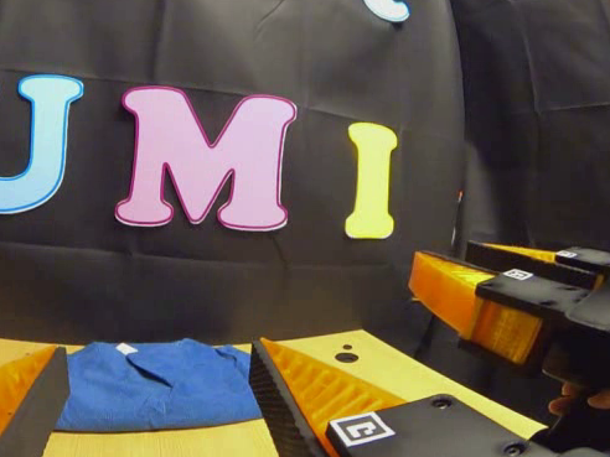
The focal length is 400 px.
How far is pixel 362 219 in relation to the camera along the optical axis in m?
0.880

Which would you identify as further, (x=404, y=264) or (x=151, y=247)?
(x=404, y=264)

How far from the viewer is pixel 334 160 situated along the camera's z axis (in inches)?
33.53

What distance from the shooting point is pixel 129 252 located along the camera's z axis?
0.708 meters

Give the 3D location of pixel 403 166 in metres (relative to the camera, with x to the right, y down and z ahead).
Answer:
(0.246, -0.157, 0.936)

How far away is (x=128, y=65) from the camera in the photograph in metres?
0.627

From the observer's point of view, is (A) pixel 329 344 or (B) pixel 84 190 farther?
(A) pixel 329 344

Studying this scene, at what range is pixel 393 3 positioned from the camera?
84.2 cm

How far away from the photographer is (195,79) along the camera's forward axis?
2.258 feet

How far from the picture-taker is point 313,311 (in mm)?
898

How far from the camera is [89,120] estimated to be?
2.036 ft

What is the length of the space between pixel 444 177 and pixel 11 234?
3.344ft

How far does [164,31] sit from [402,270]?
2.744ft

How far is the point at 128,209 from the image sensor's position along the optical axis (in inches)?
26.44

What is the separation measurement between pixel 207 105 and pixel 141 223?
28.9 centimetres

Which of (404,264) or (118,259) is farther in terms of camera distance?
(404,264)

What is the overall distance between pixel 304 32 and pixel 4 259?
0.835 metres

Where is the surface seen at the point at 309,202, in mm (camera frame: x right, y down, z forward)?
(10, -61, 841)

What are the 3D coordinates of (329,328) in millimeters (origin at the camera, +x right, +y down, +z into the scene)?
(71, 268, 931)

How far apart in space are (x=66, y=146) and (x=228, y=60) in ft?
1.231

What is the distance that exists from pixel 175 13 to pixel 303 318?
787 mm
